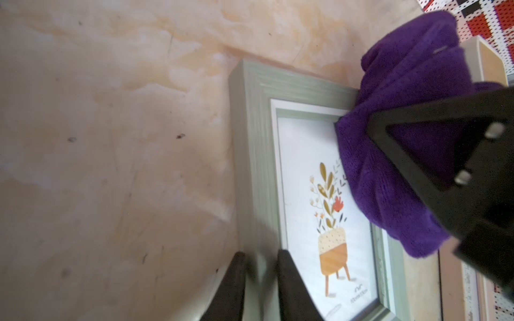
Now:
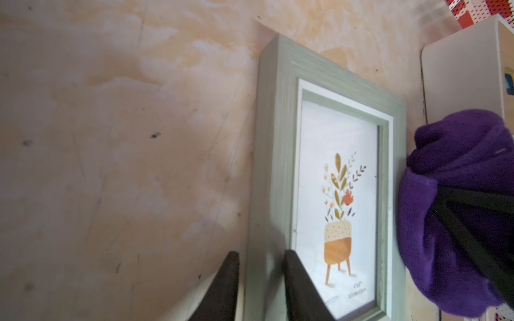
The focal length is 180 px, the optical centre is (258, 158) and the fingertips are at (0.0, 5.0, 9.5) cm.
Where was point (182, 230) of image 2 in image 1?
[202, 225]
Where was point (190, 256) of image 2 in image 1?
[208, 250]
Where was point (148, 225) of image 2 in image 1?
[172, 218]
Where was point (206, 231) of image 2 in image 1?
[223, 227]
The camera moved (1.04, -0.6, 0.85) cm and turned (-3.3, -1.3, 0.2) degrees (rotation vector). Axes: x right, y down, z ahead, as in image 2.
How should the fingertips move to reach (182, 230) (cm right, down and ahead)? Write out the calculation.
Same point in image 1: (202, 225)
Lens distortion: small
Corrected for the turn = (202, 225) rotated by (3.3, 1.3, -0.2) degrees = (208, 213)
Disparity in x = 208 − 182 = 26 px
Pixels from centre = 208 − 258 = -50 px
Depth = (focal length × move right − pixels from centre × move ahead) ÷ disparity = (180 × 1.04 − (-50) × 0.85) ÷ 26 = (187.2 − (-42.5)) ÷ 26 = 229.7 ÷ 26 = 8.8 cm
Right of the camera = (x − centre x) × depth ÷ focal length = (182 − 258) × 8.8 ÷ 180 = -3.7 cm
Down from the camera = (y − centre y) × depth ÷ focal length = (230 − 158) × 8.8 ÷ 180 = 3.5 cm
From the fingertips = (right, down, depth) − fingertips = (-3.7, 3.5, 8.8) − (0.0, 5.0, 9.5) = (-3.7, -1.5, -0.7) cm
Between the fingers? no
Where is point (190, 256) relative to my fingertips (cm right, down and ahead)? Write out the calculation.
Same point in image 1: (208, 250)
Lens distortion: small
Corrected for the turn = (208, 250) rotated by (3.3, 1.3, -0.2) degrees = (214, 237)
Disparity in x = 214 − 190 = 24 px
Pixels from centre = 214 − 258 = -44 px
Depth = (focal length × move right − pixels from centre × move ahead) ÷ disparity = (180 × 1.04 − (-44) × 0.85) ÷ 24 = (187.2 − (-37.4)) ÷ 24 = 224.6 ÷ 24 = 9.4 cm
Right of the camera ≈ -3.5 cm
Down from the camera ≈ 4.8 cm
From the fingertips = (right, down, depth) − fingertips = (-3.5, 4.8, 9.4) − (0.0, 5.0, 9.5) = (-3.5, -0.2, -0.1) cm
Between the fingers? maybe
